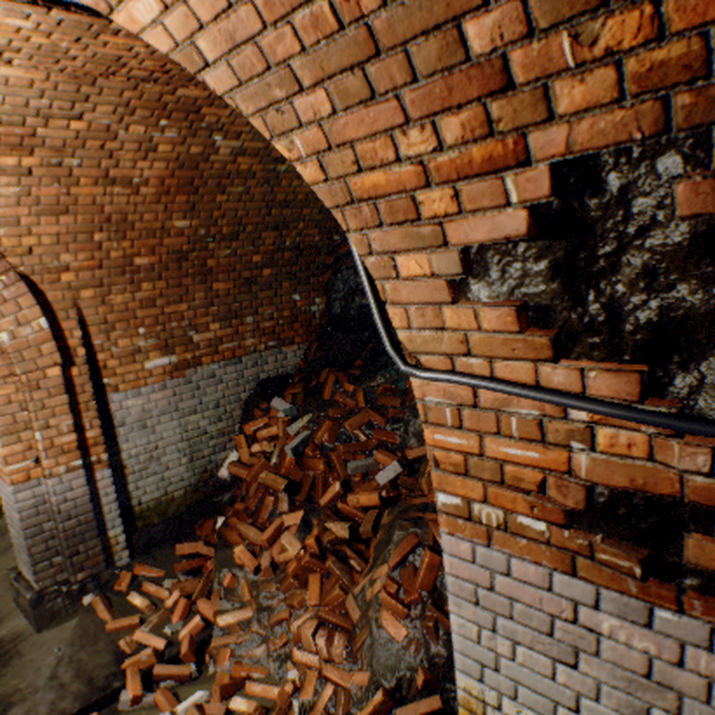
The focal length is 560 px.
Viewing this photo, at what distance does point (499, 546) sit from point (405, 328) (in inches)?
34.1

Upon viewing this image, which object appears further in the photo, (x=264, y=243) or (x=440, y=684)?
(x=264, y=243)

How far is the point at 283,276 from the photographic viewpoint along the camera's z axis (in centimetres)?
711

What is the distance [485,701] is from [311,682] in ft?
8.14

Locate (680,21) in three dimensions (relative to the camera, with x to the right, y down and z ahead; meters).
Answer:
(0.60, -0.62, 1.14)

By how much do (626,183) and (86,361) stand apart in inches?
205

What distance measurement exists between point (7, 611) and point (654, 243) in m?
6.73

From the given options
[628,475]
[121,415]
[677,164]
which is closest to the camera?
[677,164]

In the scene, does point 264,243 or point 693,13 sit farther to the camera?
point 264,243

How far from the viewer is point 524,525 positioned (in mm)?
1930

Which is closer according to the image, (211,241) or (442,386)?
(442,386)

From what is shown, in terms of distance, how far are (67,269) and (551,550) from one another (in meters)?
4.93

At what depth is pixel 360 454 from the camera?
5.78 metres

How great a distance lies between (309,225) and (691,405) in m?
6.04

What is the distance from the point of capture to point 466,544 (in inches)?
84.1

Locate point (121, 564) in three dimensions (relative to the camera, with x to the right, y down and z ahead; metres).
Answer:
(-2.53, 2.22, 5.66)

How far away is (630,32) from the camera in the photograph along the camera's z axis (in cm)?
119

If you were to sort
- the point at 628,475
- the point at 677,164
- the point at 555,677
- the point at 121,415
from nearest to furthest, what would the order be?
the point at 677,164 → the point at 628,475 → the point at 555,677 → the point at 121,415

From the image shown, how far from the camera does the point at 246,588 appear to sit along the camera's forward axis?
5.06 meters

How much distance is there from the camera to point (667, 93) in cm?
122

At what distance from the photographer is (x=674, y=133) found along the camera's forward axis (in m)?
1.24

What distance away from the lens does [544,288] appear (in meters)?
1.61

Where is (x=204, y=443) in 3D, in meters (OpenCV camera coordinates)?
(-1.85, 1.06, 6.54)
